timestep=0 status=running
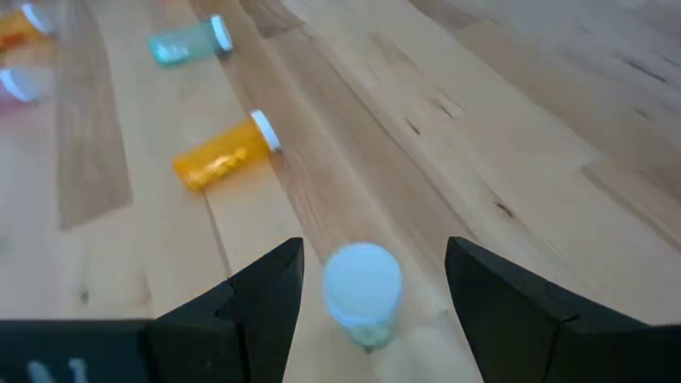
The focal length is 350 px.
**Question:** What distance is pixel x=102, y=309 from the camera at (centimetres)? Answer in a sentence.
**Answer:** Pixel x=102, y=309 sits about 18.3 centimetres away.

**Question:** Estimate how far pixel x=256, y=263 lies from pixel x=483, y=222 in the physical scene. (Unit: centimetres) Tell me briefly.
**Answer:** 14.2 centimetres or so.

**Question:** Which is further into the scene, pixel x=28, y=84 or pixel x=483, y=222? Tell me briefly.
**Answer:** Looks like pixel x=28, y=84.

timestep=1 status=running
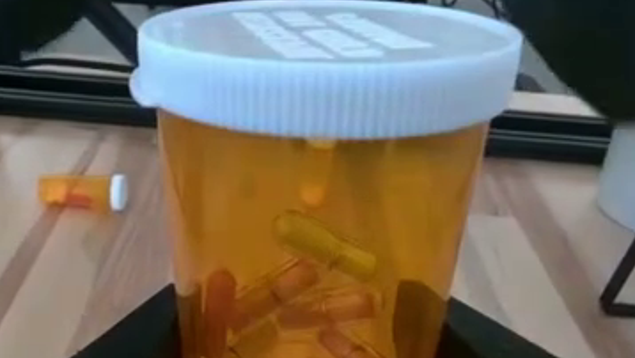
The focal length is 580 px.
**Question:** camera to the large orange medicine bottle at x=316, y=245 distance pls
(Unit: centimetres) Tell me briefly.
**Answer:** About 6.8 centimetres.

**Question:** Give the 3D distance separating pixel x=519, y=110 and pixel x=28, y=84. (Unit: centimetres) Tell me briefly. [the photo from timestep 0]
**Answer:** Close to 39.7 centimetres.

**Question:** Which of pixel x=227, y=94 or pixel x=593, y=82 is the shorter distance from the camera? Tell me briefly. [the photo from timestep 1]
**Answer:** Pixel x=227, y=94, by the look of it.

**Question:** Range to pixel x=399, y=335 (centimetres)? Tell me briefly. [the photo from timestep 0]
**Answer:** Estimated at 16.1 centimetres.

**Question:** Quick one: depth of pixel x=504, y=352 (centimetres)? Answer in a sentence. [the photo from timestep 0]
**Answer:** Pixel x=504, y=352 sits about 7.4 centimetres away.

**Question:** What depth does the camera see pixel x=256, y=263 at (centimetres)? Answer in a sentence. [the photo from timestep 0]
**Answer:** I'd say 8.3 centimetres.

